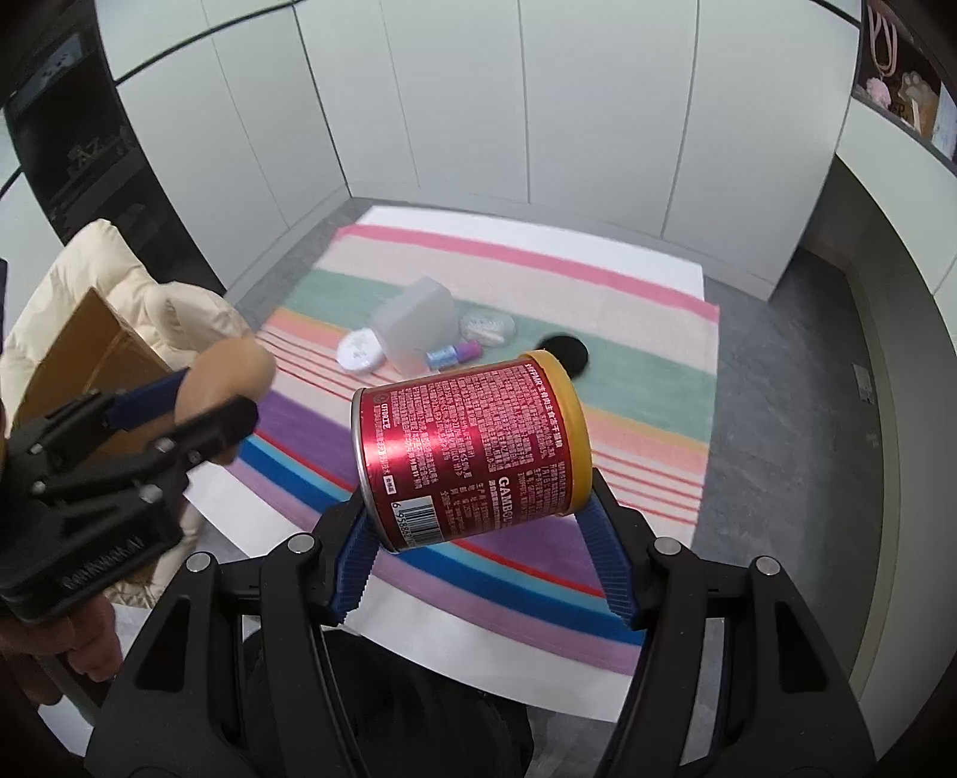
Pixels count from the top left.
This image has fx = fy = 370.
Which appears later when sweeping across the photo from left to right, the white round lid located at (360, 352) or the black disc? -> the black disc
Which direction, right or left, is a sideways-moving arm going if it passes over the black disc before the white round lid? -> left
